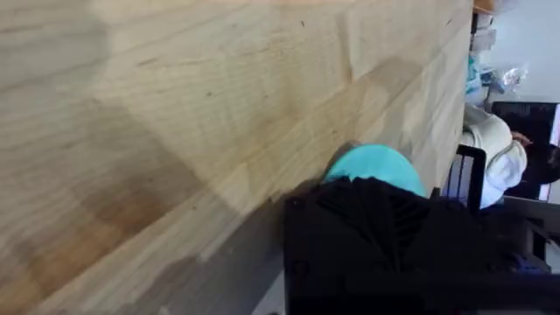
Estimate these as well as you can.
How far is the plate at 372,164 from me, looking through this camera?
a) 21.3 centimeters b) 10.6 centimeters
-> a
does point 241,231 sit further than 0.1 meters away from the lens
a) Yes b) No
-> a
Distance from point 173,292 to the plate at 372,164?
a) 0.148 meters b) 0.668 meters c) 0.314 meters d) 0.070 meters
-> a
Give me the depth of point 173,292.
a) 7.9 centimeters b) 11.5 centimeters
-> b
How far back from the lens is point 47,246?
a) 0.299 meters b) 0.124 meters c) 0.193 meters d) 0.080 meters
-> d
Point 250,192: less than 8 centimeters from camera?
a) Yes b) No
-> b
